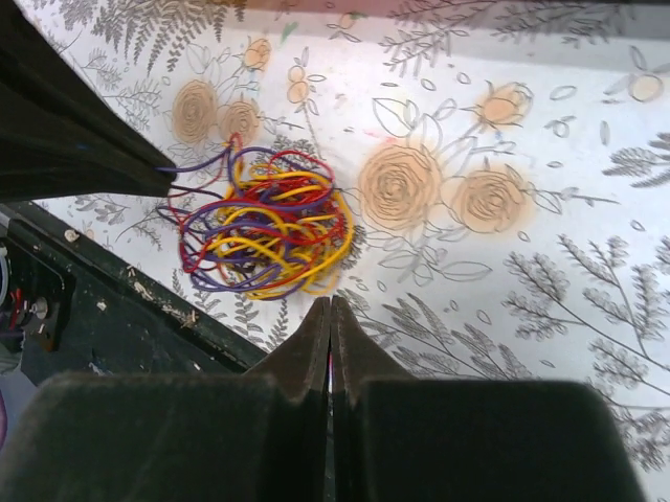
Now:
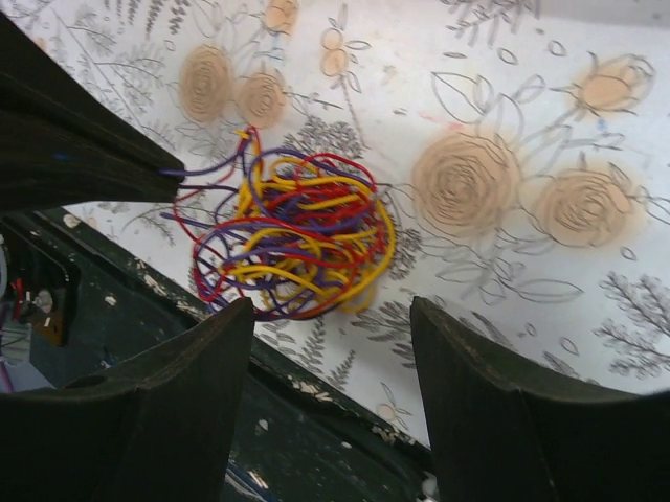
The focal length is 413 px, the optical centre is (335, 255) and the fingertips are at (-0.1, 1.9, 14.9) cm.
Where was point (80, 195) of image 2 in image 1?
[91, 184]
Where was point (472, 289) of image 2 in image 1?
[407, 273]
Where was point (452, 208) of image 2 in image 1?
[390, 206]
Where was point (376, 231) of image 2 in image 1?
[334, 216]
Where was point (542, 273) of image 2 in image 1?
[460, 256]
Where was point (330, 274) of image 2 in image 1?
[295, 253]
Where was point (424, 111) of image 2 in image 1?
[367, 128]
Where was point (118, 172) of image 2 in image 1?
[123, 165]
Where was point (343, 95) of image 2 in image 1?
[305, 118]
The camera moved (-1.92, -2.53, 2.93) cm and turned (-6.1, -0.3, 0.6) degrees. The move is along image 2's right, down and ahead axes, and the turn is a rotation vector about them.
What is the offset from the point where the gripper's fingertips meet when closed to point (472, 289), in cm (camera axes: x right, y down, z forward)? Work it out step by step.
In image 1: (407, 273)
Lens distortion: small
With the camera's turn undone = (407, 273) rotated by (6.1, 0.3, -0.6) degrees = (409, 228)
Shift in x = 409 - 472 = -63 px
Pixels from centre = 409 - 335 = 74 px
Depth = (focal length * move right - pixels from centre * move ahead) / shift = (413 * (-1.92) - 74 * 2.93) / (-63) = (-792.96 - 216.82) / (-63) = -1009.78 / (-63) = 16.0 cm
Right of the camera = (x - centre x) * depth / focal length = (472 - 335) * 16.0 / 413 = 5.3 cm
Down from the camera = (y - centre y) * depth / focal length = (289 - 255) * 16.0 / 413 = 1.3 cm
Offset = (right, down, depth) - fingertips = (5.3, 1.3, 16.0) - (-0.1, 1.9, 14.9) = (5.4, -0.6, 1.1) cm
Is that point where the fingertips would close? no
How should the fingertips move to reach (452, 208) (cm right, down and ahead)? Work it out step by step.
In image 1: (390, 206)
Lens distortion: small
With the camera's turn undone = (390, 206) rotated by (6.1, 0.3, -0.6) degrees = (392, 160)
Shift in x = 392 - 452 = -60 px
Pixels from centre = 392 - 335 = 57 px
Depth = (focal length * move right - pixels from centre * move ahead) / shift = (413 * (-1.92) - 57 * 2.93) / (-60) = (-792.96 - 167.01) / (-60) = -959.97 / (-60) = 16.0 cm
Right of the camera = (x - centre x) * depth / focal length = (452 - 335) * 16.0 / 413 = 4.5 cm
Down from the camera = (y - centre y) * depth / focal length = (208 - 255) * 16.0 / 413 = -1.8 cm
Offset = (right, down, depth) - fingertips = (4.5, -1.8, 16.0) - (-0.1, 1.9, 14.9) = (4.6, -3.7, 1.1) cm
Is that point where the fingertips would close? no
